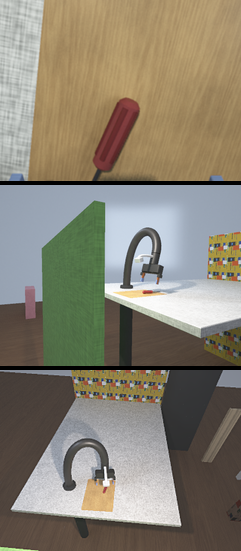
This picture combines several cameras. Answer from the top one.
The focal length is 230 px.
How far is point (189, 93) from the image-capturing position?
0.613 ft

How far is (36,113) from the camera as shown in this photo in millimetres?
183

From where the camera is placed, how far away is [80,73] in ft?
0.583

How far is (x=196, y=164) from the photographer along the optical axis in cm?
20.4

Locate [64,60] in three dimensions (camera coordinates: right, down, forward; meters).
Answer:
(-0.042, -0.022, 0.174)

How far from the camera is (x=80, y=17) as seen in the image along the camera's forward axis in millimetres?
167

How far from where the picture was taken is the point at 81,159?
0.196m

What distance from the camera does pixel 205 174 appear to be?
0.207m

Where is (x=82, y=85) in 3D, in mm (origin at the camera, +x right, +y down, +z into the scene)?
(-30, -4, 180)

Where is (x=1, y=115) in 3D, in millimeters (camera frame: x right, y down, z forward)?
(-96, 21, 182)

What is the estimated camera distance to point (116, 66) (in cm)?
17.8

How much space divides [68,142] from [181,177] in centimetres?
10.3

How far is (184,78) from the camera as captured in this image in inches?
7.22
